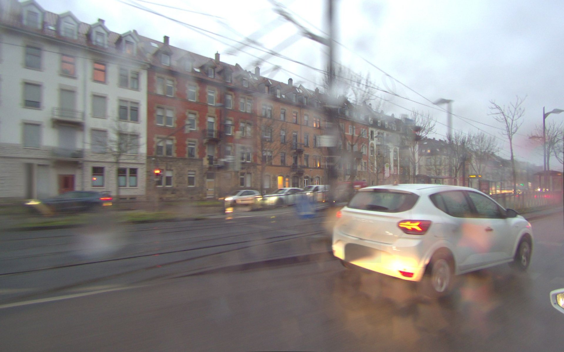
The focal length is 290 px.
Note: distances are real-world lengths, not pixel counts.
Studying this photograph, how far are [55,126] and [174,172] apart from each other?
12.0 metres

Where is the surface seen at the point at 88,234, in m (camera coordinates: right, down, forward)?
(-5.93, 1.65, 8.74)

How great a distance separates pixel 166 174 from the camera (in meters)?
34.7

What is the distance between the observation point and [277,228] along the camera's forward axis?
6701 millimetres

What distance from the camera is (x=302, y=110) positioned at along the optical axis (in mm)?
6768

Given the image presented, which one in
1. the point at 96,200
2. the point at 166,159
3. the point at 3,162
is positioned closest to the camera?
the point at 96,200

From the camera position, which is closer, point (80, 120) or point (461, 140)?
point (80, 120)

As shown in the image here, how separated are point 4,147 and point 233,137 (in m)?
23.7

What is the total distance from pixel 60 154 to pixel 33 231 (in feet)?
71.7

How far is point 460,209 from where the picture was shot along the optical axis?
4370mm

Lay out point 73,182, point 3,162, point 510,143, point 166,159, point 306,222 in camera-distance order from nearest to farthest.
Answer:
point 306,222, point 510,143, point 3,162, point 73,182, point 166,159

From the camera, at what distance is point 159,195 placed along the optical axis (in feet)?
111

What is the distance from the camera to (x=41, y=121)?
26.8 meters

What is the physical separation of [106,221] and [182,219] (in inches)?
112

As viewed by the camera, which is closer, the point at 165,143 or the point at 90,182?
the point at 90,182

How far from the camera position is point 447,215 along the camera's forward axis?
403 centimetres

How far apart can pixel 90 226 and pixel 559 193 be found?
1326 inches

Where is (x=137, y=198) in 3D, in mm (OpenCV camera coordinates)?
(-16292, 2142, 32109)

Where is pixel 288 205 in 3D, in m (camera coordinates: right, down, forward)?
(0.09, 0.62, 6.81)

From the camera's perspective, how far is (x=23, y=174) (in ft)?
85.6

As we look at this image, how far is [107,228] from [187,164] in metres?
26.9

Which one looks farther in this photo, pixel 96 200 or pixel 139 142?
pixel 139 142

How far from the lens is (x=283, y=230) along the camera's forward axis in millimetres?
6669
